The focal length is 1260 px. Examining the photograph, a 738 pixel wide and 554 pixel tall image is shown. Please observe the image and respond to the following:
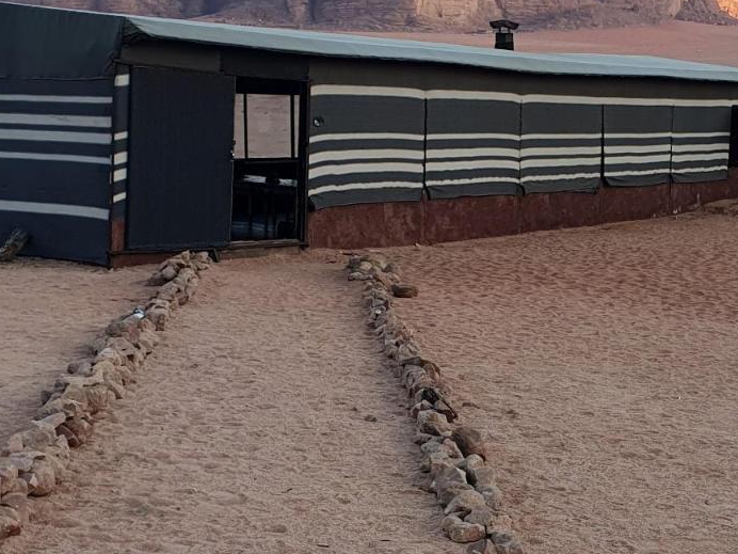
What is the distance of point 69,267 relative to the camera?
41.4 ft

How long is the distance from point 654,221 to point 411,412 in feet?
47.0

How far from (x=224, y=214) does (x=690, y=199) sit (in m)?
11.6

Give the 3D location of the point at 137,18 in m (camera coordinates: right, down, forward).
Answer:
(-2.39, -2.66, 12.91)

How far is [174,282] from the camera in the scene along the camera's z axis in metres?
11.4

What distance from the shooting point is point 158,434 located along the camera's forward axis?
6832 millimetres

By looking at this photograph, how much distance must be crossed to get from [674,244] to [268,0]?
208ft

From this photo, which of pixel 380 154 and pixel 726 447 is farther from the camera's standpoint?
pixel 380 154

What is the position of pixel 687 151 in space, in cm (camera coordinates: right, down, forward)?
(555, -220, 2230)

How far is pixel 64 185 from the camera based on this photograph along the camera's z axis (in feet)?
42.1

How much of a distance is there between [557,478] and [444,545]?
134cm

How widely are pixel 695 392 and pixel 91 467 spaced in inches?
173

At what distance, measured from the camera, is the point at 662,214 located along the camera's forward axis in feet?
71.6

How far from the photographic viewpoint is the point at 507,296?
12.6m

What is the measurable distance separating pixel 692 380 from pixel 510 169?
917cm

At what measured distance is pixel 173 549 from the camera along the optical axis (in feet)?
16.9

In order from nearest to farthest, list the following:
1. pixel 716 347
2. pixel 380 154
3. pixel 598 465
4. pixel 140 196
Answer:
pixel 598 465, pixel 716 347, pixel 140 196, pixel 380 154

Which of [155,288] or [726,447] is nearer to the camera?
[726,447]

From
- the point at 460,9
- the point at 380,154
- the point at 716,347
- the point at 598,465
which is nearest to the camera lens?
the point at 598,465

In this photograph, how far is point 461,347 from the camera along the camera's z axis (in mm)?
9847

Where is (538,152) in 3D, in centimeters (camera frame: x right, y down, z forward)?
(246, -182, 1851)

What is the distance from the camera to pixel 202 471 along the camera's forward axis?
20.5 ft

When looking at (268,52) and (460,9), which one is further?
(460,9)
